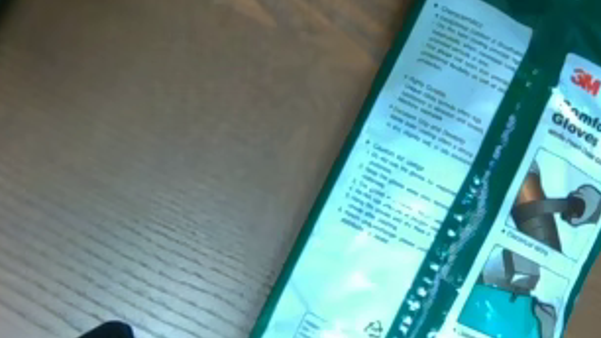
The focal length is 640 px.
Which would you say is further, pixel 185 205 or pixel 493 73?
pixel 185 205

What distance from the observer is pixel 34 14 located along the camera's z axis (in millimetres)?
328

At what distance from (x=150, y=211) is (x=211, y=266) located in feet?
0.131

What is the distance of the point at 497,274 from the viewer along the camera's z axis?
27.4 cm

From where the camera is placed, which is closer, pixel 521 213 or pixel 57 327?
pixel 521 213

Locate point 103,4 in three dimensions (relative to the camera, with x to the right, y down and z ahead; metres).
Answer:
(-0.094, -0.080, 0.326)

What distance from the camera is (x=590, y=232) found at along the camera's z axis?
0.937 ft

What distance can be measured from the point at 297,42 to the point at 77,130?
11.4cm

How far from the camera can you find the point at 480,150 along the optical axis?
27.3 cm

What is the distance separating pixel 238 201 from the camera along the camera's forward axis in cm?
32.7

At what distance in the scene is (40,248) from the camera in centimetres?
33.3

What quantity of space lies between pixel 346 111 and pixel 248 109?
4.9 cm

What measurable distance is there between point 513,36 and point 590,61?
1.53 inches

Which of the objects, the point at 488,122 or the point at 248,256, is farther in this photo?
the point at 248,256

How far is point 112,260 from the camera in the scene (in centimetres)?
33.2

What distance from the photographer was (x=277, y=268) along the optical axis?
0.328 meters

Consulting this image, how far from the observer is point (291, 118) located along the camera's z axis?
0.324m

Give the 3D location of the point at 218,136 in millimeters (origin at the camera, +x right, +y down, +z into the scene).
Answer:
(-39, -16, 326)

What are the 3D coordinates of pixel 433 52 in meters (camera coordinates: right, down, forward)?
(0.059, -0.052, 0.277)

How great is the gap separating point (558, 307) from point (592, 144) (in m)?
0.077

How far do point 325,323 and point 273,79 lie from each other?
0.121 meters
